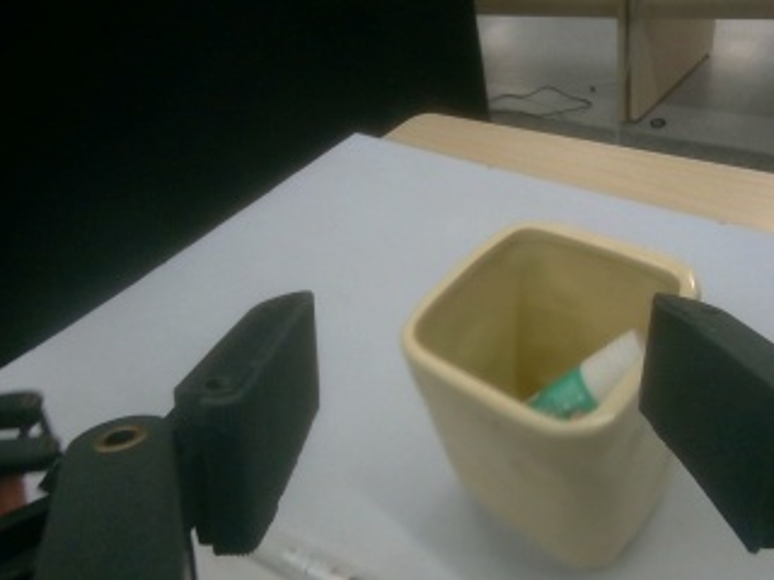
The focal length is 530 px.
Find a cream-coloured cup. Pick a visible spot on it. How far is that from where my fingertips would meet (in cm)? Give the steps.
Where the fingertips would meet: pixel (473, 320), depth ≈ 11.2 cm
Cream-coloured cup: pixel (555, 286), depth ≈ 22.6 cm
Forward = object depth - fingertip depth = 22.6 - 11.2 = 11.4 cm
Right of the fingertips ≈ 4.4 cm
Down from the fingertips ≈ -0.8 cm
Total distance = sqrt(forward^2 + right^2 + down^2) = sqrt(11.4^2 + 4.4^2 + (-0.8)^2) = 12.2 cm
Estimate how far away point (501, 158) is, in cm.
51.1
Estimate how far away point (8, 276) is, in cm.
90.8
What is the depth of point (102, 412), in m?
0.359
